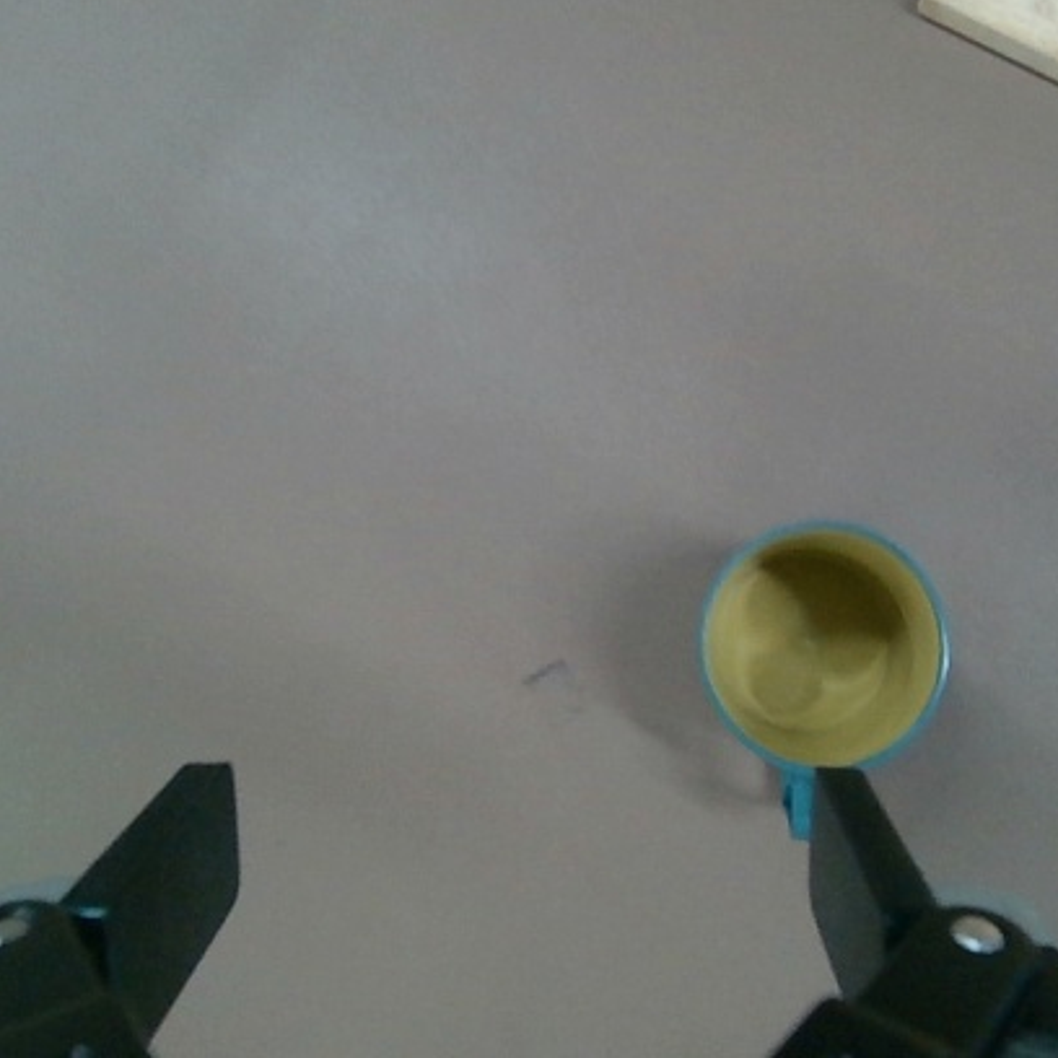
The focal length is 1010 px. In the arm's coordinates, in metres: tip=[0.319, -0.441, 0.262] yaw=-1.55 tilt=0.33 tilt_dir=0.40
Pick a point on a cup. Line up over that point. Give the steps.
Cup: pixel (823, 631)
Spot straight below the gripper: (647, 729)
Offset right in the image ≈ 0.070 m
Offset up in the image ≈ 0.037 m
Image right, in the arm's axes = (cos(yaw), sin(yaw)) = (cos(-1.55), sin(-1.55)) = (0.021, -1.000)
Image up, in the arm's axes = (-sin(yaw), cos(yaw)) = (1.000, 0.021)
Move = offset right * image right + offset up * image up = 0.070 * (0.021, -1.000) + 0.037 * (1.000, 0.021) = (0.038, -0.069) m
Goal = tip + move = (0.319, -0.441) + (0.038, -0.069) = (0.357, -0.510) m
Length of the move = sqrt(0.038^2 + (-0.069)^2) = 0.079 m
Lined up before the move (within 0.02 m)? 0.079 >= 0.02, so no
